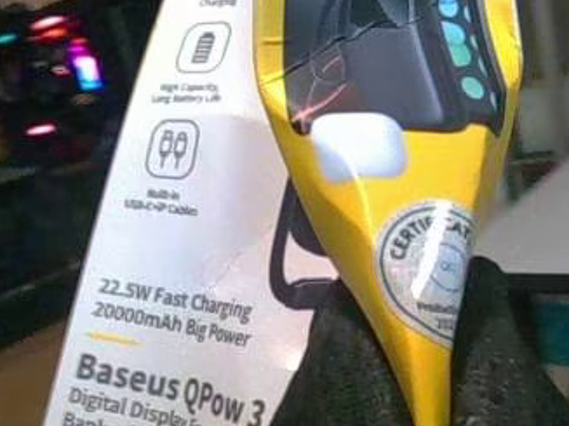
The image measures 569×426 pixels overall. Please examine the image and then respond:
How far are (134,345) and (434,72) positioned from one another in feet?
0.256

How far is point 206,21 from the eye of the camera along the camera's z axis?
0.138m

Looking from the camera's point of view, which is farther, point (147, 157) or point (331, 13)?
point (147, 157)

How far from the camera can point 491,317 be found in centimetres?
7.3

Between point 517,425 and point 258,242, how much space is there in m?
0.067

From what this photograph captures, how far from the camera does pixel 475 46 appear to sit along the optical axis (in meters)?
0.087

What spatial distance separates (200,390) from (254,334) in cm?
1.5

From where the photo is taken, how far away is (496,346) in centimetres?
6.8

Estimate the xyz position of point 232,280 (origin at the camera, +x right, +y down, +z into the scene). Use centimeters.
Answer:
(-0.9, 1.2, 12.4)

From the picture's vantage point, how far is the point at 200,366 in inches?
4.87

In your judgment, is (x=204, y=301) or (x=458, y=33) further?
(x=204, y=301)

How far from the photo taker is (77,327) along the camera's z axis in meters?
0.138

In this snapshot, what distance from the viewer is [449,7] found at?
0.090 metres

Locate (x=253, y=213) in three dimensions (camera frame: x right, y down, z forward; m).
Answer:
(-0.005, 0.000, 0.123)

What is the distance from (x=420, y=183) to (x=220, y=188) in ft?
0.190

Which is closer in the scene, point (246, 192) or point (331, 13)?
point (331, 13)

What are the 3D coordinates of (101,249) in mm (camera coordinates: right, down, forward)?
(-35, 7, 140)

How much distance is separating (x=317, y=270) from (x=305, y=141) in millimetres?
34

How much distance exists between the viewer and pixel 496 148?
81 mm

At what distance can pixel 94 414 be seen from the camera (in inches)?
5.23
